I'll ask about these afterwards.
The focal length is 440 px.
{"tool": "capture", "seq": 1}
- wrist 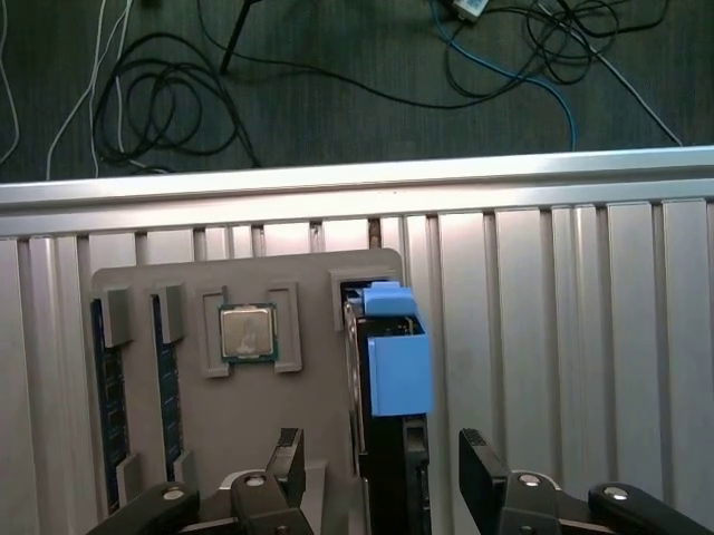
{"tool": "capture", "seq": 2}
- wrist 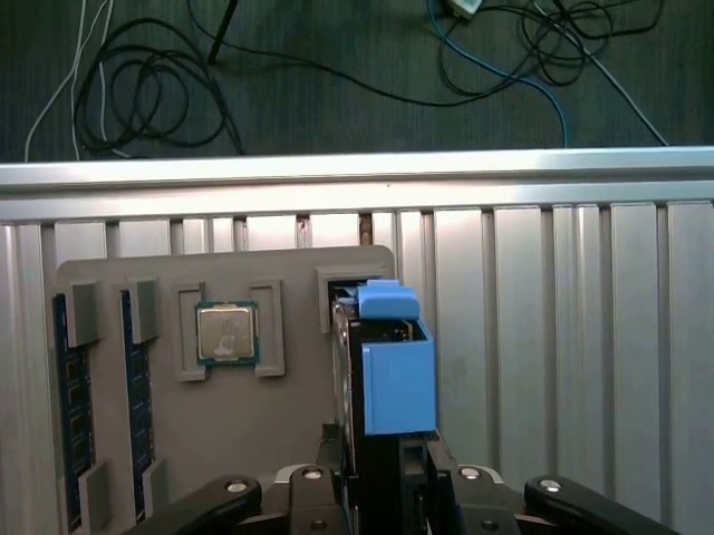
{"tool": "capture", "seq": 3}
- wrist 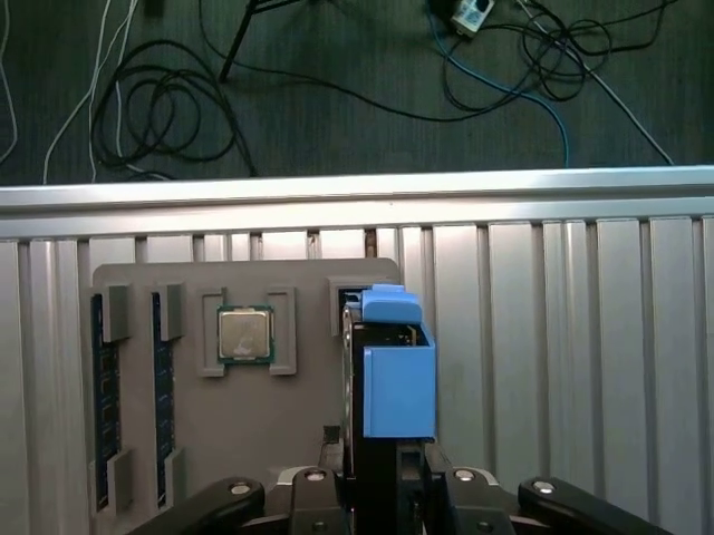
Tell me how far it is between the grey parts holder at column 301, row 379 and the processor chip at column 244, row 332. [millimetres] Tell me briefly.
50 mm
